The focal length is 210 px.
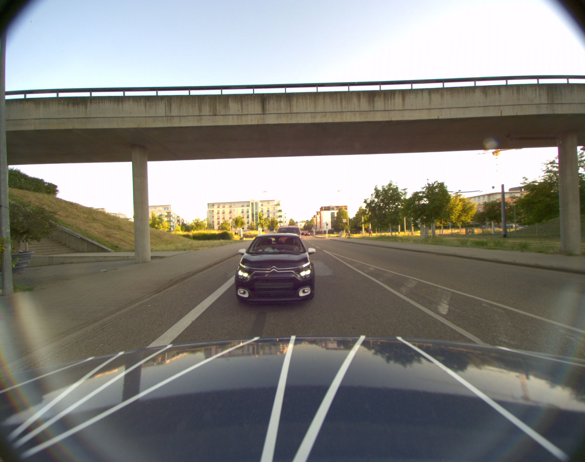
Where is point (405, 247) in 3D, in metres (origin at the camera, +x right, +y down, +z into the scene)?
(9.26, 1.15, 17.05)

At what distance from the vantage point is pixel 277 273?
3.87 m

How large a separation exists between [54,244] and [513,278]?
80.3 ft

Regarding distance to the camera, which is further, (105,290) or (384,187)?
(384,187)

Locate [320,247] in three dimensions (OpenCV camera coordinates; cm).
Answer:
(251, 134, 1936)

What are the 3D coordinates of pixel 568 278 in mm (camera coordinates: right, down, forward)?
(8817, 1466, 6592)

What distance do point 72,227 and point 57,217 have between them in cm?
900

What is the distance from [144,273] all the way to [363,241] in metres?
22.6

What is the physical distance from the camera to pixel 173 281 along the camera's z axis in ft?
21.4

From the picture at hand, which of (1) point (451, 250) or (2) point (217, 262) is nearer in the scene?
(2) point (217, 262)

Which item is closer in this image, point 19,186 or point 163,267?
point 163,267

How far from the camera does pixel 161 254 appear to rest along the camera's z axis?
1386 centimetres

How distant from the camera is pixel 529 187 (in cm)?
2259

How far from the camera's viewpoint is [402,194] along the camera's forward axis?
27.3m

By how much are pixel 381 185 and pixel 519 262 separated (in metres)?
21.4

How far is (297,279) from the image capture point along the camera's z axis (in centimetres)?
387

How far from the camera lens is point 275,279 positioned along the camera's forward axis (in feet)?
12.6

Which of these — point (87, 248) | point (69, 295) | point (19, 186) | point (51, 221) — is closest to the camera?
point (69, 295)

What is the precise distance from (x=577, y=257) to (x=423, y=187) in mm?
11782

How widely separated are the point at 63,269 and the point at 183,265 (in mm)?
5802

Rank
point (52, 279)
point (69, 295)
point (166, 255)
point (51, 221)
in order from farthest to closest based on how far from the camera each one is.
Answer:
point (166, 255), point (51, 221), point (52, 279), point (69, 295)

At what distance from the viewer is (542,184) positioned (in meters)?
21.5

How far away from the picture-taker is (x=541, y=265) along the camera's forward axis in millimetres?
8321
